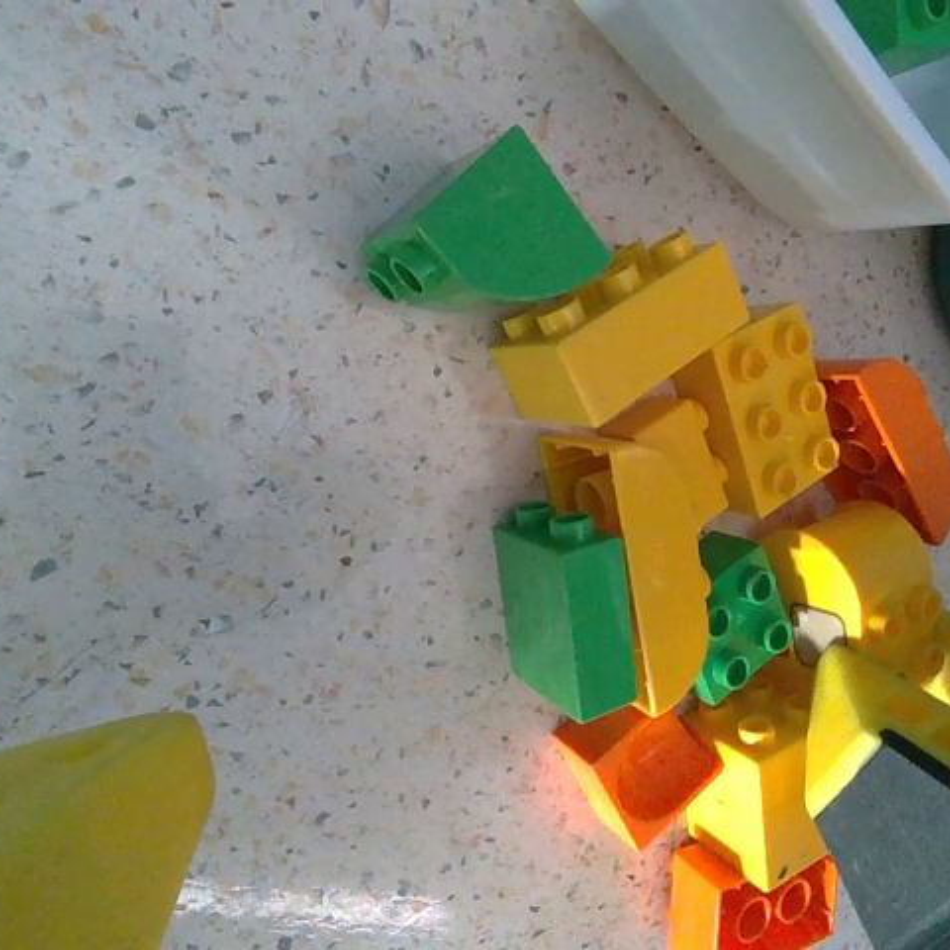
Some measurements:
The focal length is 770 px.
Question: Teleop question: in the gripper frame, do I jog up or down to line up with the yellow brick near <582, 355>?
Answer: In the gripper's own frame, pointing straight at the yellow brick near <582, 355> requires the gripper to move up.

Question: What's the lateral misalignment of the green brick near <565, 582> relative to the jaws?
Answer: 4 mm left to line up with the green brick near <565, 582>.

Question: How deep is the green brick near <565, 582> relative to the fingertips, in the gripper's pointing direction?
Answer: 62 mm along the approach axis.

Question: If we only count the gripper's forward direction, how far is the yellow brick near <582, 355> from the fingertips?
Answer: Roughly 78 mm.

